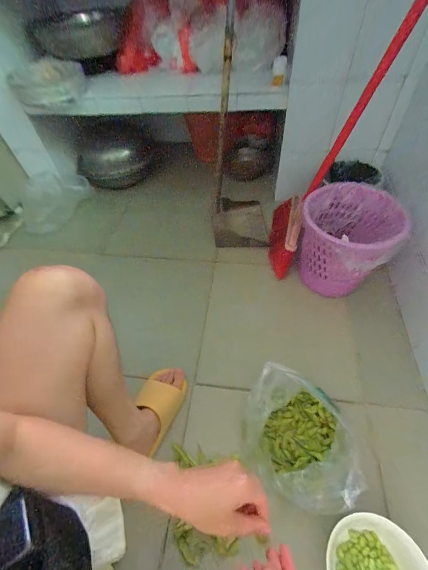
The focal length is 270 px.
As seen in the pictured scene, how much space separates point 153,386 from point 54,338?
0.30 metres

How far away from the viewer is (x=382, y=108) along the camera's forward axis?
2.585 feet

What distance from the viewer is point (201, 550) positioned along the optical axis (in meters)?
0.48

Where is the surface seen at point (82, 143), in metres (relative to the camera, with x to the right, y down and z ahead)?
(-0.479, -0.518, 0.992)

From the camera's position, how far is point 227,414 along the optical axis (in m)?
0.59

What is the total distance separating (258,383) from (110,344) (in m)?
0.33

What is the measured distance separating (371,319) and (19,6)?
1037mm

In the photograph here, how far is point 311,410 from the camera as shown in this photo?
58.7 cm

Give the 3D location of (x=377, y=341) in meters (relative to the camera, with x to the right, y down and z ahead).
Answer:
(0.415, 0.144, 0.689)

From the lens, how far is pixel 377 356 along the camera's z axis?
0.68 meters

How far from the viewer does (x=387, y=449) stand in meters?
0.57

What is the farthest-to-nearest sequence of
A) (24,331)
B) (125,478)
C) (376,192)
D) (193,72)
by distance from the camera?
(193,72), (376,192), (24,331), (125,478)

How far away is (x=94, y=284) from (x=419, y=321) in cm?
70.2

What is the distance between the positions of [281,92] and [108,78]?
51.5 cm

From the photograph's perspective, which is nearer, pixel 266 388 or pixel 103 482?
pixel 103 482

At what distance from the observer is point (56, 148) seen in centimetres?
103.3

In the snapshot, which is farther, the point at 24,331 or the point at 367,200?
the point at 367,200

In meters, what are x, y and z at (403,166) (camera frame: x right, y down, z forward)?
(0.592, -0.370, 0.847)

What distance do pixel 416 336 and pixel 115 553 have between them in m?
0.70

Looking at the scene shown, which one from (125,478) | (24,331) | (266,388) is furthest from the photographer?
(266,388)

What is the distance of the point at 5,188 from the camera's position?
3.193 feet

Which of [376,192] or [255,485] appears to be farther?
[376,192]

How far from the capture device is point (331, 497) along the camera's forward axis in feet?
1.42
